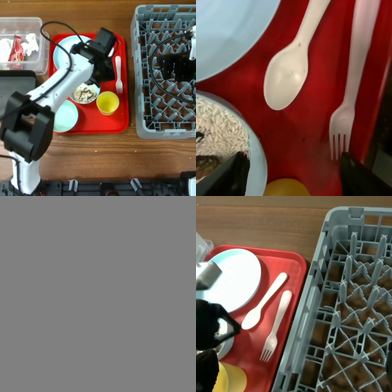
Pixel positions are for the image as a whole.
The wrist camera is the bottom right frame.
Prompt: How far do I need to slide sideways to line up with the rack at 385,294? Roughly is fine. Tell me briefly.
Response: For the rack at 385,294: 16 centimeters to the right.

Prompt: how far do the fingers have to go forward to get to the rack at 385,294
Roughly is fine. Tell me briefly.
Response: 23 centimeters from the fingertips.

